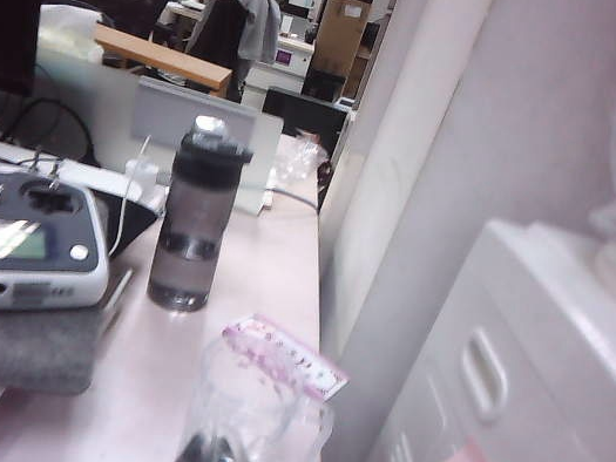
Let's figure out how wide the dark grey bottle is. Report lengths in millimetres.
Close to 63mm.
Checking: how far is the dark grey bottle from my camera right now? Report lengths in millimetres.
Maybe 511mm.
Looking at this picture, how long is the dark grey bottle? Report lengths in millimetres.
That's around 206mm.
